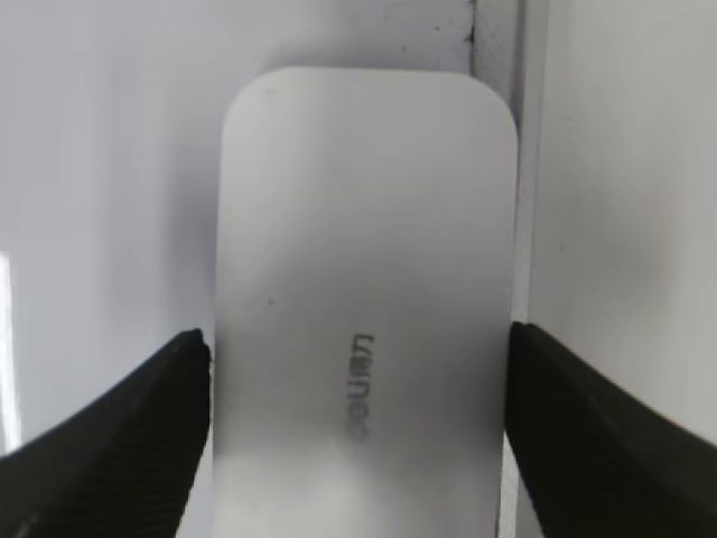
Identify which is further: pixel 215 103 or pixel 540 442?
pixel 215 103

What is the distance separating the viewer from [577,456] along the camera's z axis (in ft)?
0.289

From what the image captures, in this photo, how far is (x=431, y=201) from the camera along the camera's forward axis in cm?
10.9

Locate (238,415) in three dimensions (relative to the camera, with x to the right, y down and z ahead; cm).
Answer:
(-2.5, 3.4, 11.1)

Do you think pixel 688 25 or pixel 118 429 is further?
pixel 688 25

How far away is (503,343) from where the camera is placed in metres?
0.112

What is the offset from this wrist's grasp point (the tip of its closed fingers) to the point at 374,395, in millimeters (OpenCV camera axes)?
(4, 4, -11)

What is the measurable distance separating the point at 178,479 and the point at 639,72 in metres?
0.150

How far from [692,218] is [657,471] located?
0.109m

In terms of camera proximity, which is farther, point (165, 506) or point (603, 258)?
point (603, 258)

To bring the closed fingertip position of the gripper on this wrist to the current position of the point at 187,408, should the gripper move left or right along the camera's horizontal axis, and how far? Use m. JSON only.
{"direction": "left", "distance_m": 0.031}

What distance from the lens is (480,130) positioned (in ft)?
0.359

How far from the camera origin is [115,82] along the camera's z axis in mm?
150

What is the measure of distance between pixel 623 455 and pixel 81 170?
14.5cm

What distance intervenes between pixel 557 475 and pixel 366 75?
8.1cm

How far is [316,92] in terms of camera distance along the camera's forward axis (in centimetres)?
10.8

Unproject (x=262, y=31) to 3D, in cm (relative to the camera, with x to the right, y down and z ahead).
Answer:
(-2.6, -5.8, 14.8)

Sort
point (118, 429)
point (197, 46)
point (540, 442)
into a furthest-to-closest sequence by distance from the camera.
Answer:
point (197, 46), point (540, 442), point (118, 429)

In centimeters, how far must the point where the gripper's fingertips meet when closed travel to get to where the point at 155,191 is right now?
7.6

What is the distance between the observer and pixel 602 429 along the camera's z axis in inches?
3.17

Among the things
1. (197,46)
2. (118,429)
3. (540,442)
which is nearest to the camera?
(118,429)

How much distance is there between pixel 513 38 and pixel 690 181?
63 mm

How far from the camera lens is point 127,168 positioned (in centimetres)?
15.2

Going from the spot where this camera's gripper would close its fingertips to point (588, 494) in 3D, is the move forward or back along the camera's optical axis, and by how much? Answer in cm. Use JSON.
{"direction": "back", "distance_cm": 3.7}

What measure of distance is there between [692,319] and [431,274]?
0.311 ft

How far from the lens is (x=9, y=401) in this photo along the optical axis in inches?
6.27

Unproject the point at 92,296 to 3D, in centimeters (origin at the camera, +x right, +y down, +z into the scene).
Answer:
(-7.6, 1.3, 15.6)
